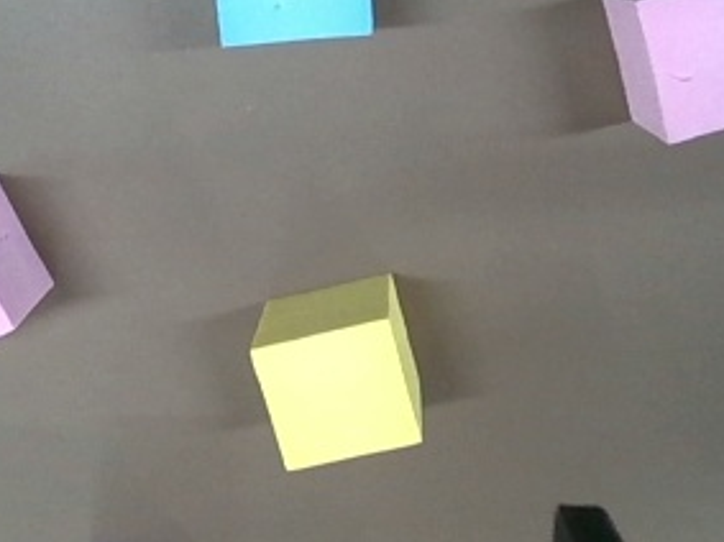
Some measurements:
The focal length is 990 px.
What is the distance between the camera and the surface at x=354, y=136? 45.8 cm.
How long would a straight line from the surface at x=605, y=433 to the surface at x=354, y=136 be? 19.5 cm.
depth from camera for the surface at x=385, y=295 45.2 cm.
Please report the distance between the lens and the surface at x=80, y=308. 48.9 cm.
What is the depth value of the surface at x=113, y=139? 46.0 cm.
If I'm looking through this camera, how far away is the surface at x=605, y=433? 50.6 cm.
